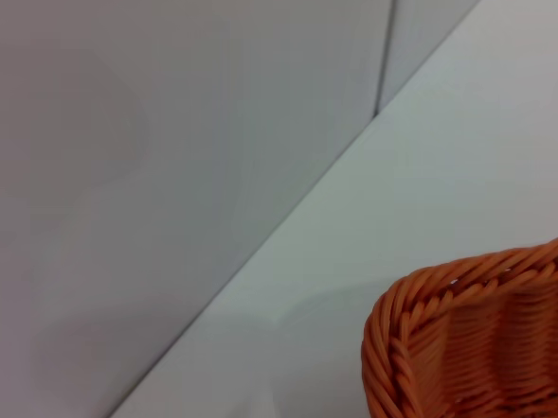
Guess how far point (522, 171) is from the lens. Roughly is fine.
Approximately 0.34 m.
Can you tell me which is farther away, point (430, 173) or point (333, 362)?
Point (430, 173) sits farther back.
Is distance camera to point (455, 223) smaller than 0.19 m? Reply YES or NO.
NO
Now find how far point (455, 223) is from point (333, 362). Roughly is fine.
Straight line: 0.10 m.
What is the distance between the camera and point (382, 236)? Roughly is fine.
That's 0.33 m.
Tell me the distance from the viewpoint to point (283, 302). Roughly is fine.
That's 0.31 m.
Can you tell how far point (433, 146) is from the camera? Roughly is fine.
0.35 m.
